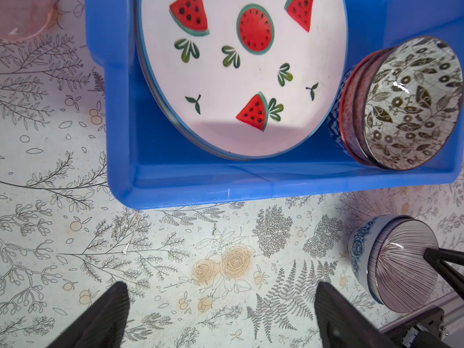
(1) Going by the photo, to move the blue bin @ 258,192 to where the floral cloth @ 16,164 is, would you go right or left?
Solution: left
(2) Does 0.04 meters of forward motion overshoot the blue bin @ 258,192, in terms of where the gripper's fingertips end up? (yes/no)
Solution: no
